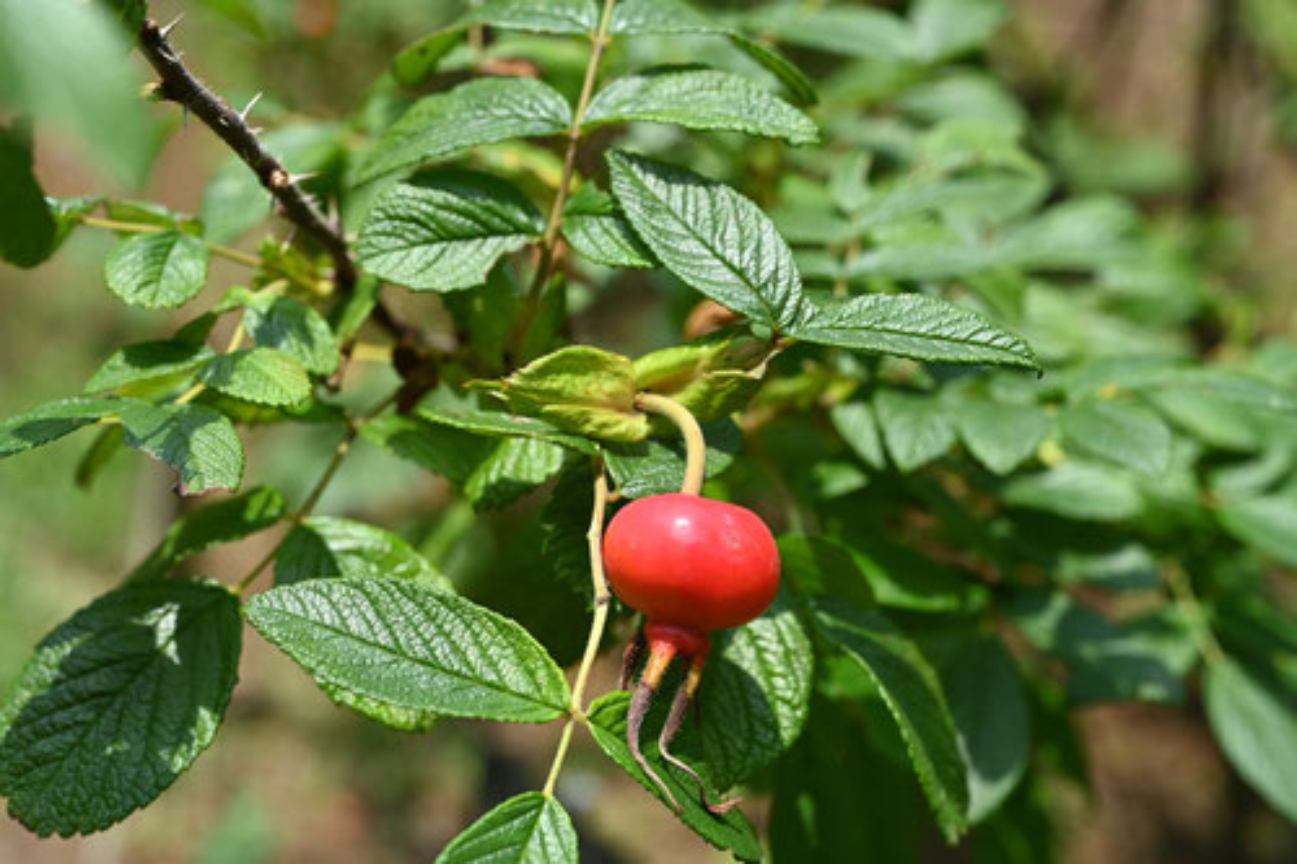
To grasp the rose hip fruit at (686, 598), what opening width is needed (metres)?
Roughly 0.022 metres.
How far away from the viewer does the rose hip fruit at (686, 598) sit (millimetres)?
Approximately 214 millimetres.
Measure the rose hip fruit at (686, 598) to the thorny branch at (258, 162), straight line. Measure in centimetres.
Around 10.4 centimetres, point to point.
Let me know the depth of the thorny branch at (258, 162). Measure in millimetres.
Estimated at 255 millimetres.
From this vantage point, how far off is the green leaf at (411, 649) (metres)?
It's roughly 0.223 metres from the lens.
